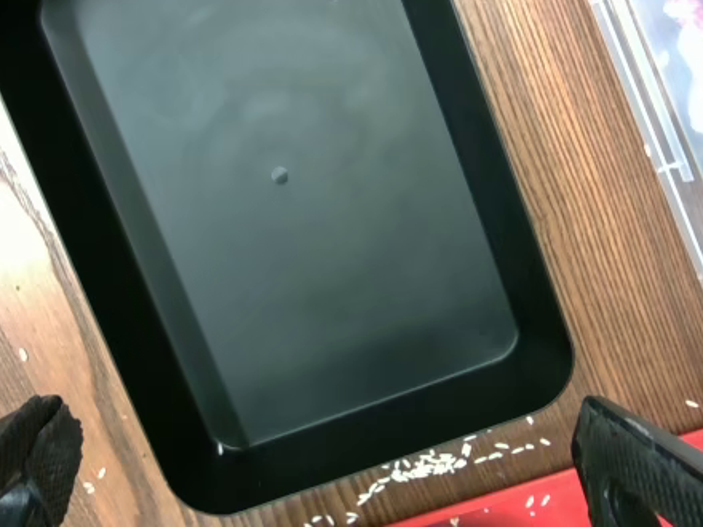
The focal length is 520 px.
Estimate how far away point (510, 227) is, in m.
0.23
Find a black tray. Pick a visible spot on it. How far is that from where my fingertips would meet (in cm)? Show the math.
Where the fingertips would meet: at (321, 424), depth ≈ 9.5 cm
Black tray: at (242, 90), depth ≈ 25.1 cm
Forward = object depth - fingertip depth = 25.1 - 9.5 = 15.6 cm
Right of the fingertips ≈ -4.0 cm
Down from the fingertips ≈ -10.6 cm
Straight-line distance = √(forward² + right² + down²) = √(15.6² + (-4.0)² + (-10.6)²) = 19.3 cm
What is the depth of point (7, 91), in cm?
22.1
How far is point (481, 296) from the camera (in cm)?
25.6
